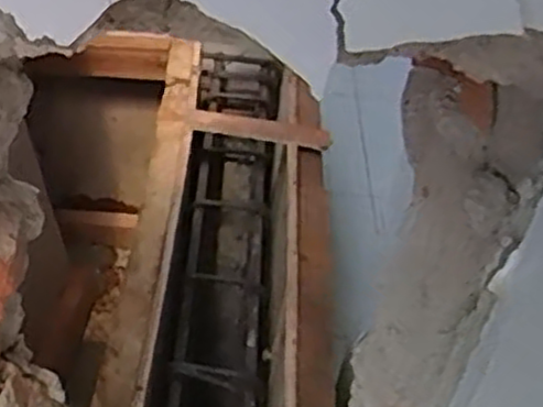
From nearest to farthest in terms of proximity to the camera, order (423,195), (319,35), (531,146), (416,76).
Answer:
(319,35)
(531,146)
(416,76)
(423,195)

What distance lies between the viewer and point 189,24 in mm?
248

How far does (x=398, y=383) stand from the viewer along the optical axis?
1.281 feet

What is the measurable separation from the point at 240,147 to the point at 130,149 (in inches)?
10.92

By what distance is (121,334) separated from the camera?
2.646 ft

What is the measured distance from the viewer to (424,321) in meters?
0.36

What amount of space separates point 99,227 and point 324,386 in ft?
2.52

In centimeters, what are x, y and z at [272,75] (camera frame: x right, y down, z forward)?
(0.0, -20.8, 134.1)

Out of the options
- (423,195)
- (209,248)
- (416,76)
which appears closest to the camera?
(416,76)

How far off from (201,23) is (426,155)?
158 millimetres

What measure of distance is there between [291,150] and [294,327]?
303 millimetres

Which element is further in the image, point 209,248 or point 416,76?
point 209,248

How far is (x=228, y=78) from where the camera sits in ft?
4.49

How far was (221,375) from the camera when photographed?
34.34 inches

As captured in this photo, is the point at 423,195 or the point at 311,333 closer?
the point at 423,195

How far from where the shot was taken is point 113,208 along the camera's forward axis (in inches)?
58.14

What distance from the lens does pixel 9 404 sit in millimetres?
425

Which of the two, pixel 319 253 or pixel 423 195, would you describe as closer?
pixel 423 195

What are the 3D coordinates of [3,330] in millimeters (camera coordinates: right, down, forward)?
(-149, 72, 444)

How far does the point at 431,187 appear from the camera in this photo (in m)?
0.38

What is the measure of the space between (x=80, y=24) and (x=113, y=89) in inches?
46.13

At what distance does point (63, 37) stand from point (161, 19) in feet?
0.17

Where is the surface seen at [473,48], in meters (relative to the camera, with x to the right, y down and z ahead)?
(0.055, -0.043, 0.237)
